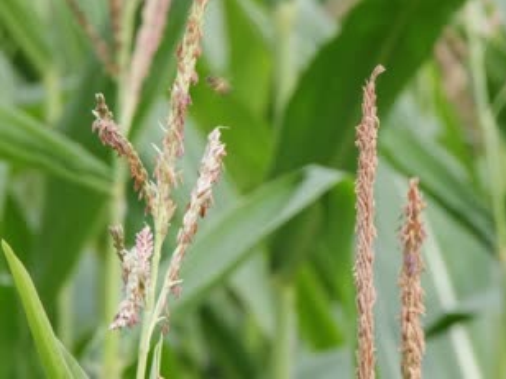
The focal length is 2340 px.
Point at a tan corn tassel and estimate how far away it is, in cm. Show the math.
Location: (197, 204)
Edge pixels: (163, 305), (220, 133)
Apparent span = √((220 − 163)² + (305 − 133)²) = 181 px
True span ≈ 9.6 cm
Depth = focal length × true span / apparent span = 2340 × 9.6 / 181 = 124.1 cm
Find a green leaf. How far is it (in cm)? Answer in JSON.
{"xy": [413, 41], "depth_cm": 206.2}
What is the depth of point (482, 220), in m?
2.12
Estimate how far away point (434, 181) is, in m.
2.14
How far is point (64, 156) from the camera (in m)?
1.83
